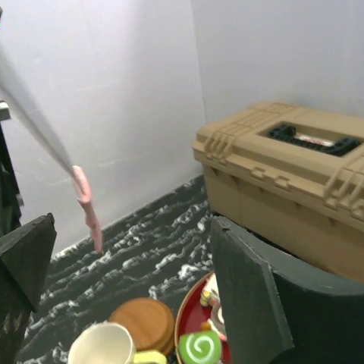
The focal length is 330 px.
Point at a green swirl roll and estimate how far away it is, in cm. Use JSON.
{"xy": [198, 347], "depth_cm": 45.7}
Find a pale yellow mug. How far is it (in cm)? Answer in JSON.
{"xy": [101, 345], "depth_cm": 42.2}
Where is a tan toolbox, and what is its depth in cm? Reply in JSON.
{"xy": [340, 174], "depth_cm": 45.4}
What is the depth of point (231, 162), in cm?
60.9
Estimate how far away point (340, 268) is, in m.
0.53
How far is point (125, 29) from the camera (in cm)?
75.5
